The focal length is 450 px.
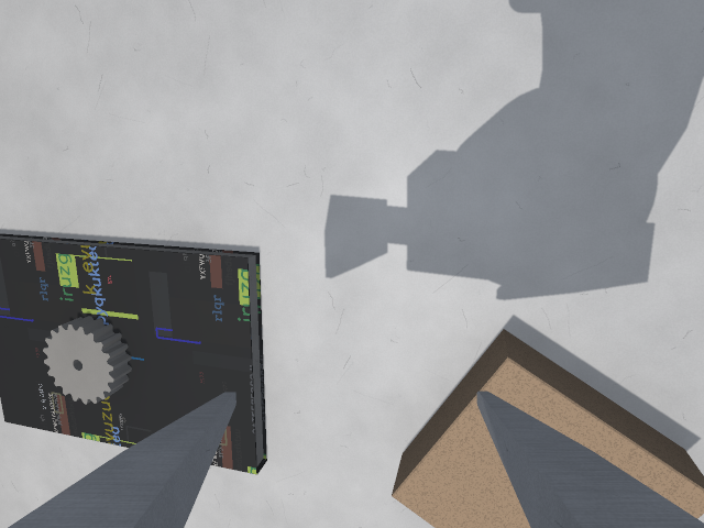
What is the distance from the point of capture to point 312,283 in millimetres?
262

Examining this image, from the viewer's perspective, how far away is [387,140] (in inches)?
9.15

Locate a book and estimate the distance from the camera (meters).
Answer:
[162, 325], 0.278 meters

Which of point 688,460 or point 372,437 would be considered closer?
point 688,460

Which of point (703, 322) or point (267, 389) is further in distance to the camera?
point (267, 389)

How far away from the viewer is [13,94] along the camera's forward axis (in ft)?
0.942

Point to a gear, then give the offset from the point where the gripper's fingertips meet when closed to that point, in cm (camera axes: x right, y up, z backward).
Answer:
[87,359], offset (-16.6, -0.9, -11.1)

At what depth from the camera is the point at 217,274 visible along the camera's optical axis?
0.852 ft

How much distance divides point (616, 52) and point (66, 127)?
0.306 m

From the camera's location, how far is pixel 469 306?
241mm

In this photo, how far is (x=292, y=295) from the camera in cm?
26.7

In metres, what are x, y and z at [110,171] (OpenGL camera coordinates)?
(-0.150, 0.058, -0.281)

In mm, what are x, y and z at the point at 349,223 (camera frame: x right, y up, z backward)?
(-2, 22, -248)

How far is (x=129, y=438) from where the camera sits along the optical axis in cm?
30.7

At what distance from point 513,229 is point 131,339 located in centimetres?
23.8

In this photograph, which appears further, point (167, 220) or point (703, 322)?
point (167, 220)

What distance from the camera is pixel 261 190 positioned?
25.7 centimetres

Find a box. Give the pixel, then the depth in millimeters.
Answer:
(472, 471), 220 millimeters

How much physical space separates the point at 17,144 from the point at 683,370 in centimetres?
40.9

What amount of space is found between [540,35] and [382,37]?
73 millimetres
